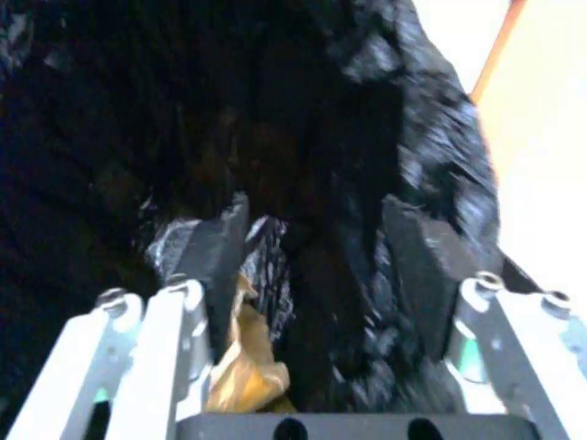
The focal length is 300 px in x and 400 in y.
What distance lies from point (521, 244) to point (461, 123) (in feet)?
2.017

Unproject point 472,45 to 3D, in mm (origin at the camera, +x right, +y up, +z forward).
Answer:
(200, 148, 329)

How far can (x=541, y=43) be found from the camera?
0.955 feet

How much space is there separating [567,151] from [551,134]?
34mm

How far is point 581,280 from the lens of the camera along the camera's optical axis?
566 mm

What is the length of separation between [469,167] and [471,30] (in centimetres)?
22.8

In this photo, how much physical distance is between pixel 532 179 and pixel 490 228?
575 mm

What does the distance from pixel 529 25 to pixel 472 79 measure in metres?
0.060

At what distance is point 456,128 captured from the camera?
17.2 centimetres

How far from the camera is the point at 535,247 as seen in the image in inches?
24.25

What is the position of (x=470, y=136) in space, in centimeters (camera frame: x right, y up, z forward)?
(10.1, 3.6, 16.8)

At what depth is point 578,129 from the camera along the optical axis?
516 millimetres

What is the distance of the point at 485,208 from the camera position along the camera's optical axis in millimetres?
160

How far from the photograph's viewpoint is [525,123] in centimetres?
31.7

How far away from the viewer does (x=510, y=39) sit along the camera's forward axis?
307mm

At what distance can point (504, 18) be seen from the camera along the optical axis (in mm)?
303

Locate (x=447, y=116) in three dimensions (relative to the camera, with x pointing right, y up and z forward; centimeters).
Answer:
(9.1, 4.6, 17.4)
